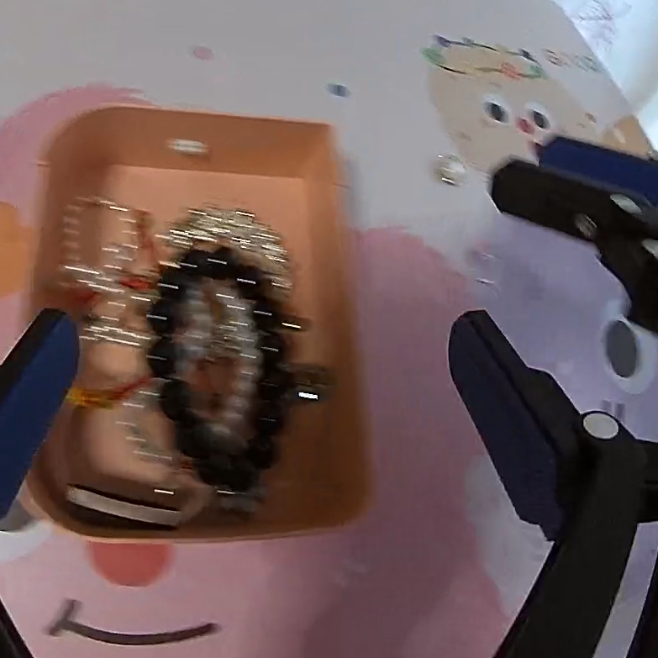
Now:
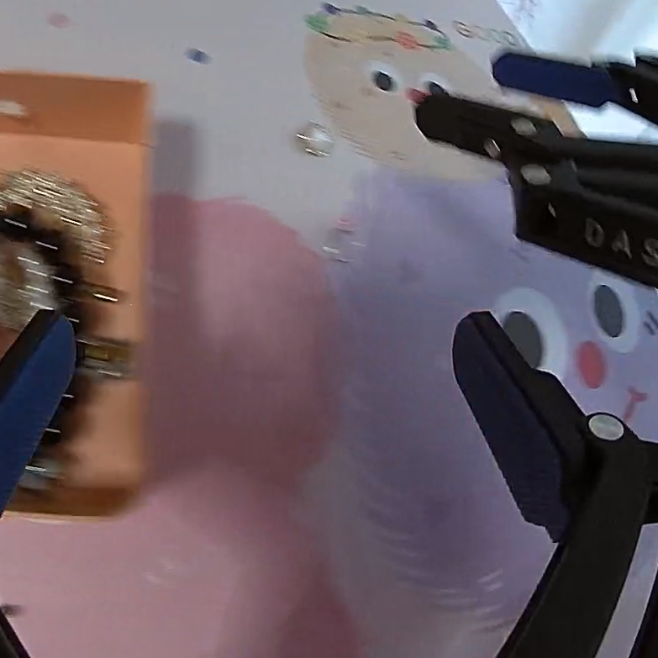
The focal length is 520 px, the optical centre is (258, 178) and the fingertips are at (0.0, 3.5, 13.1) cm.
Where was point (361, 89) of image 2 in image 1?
[480, 120]
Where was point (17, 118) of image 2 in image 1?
[192, 155]
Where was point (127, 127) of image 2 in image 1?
[299, 163]
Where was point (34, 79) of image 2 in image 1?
[221, 119]
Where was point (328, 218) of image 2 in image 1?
[469, 243]
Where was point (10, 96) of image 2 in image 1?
[188, 134]
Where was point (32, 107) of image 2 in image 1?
[210, 145]
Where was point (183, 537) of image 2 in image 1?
[370, 542]
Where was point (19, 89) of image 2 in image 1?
[197, 127]
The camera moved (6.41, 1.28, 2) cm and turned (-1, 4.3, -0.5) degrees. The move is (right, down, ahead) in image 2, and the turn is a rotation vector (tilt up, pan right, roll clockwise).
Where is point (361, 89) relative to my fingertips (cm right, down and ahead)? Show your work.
Match in image 1: (480, 120)
Lens distortion: too large to triangulate
Depth ≈ 33.5 cm
Right of the camera ≈ 6.8 cm
Down from the camera ≈ -5.9 cm
Offset = (right, down, depth) - fingertips = (6.8, -5.9, 33.5) - (0.0, 3.5, 13.1) = (6.8, -9.4, 20.4) cm
Between the fingers? no
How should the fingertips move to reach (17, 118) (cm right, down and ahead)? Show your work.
Match in image 1: (192, 155)
Lens distortion: too large to triangulate
Depth ≈ 23.1 cm
Right of the camera ≈ -11.7 cm
Down from the camera ≈ -2.9 cm
Offset = (right, down, depth) - fingertips = (-11.7, -2.9, 23.1) - (0.0, 3.5, 13.1) = (-11.7, -6.4, 10.0) cm
Between the fingers? no
